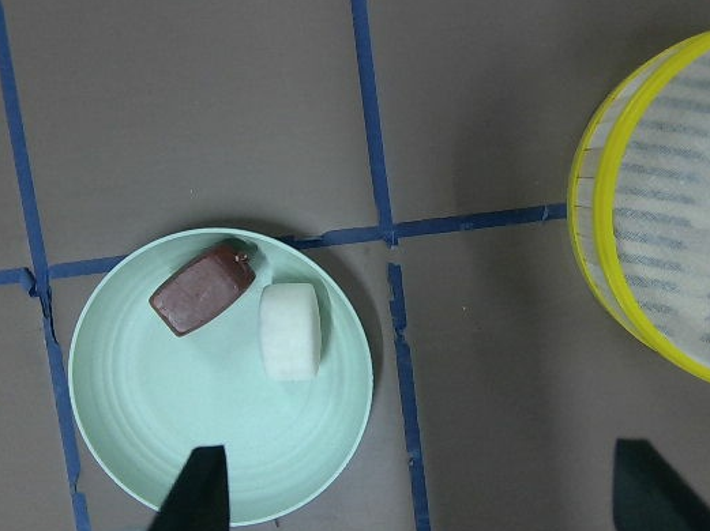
> how far do the fingers have to go forward to get to the pale green plate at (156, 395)
I need it in centimeters. Leave out the unit.
27.1
> What direction, left or right, puts the gripper in line with the pale green plate?
left
